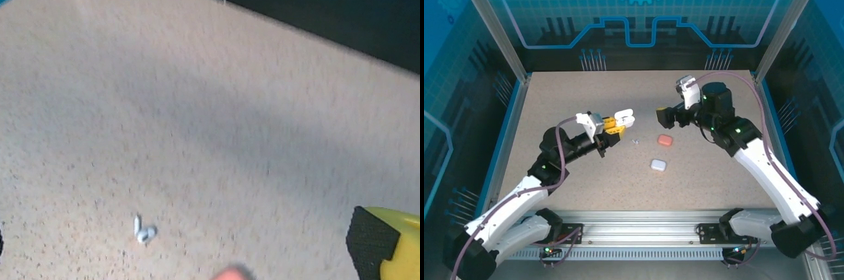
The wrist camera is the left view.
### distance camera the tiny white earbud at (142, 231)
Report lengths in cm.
41.0

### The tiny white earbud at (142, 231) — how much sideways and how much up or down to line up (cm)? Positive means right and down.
(-3.1, 25.1)

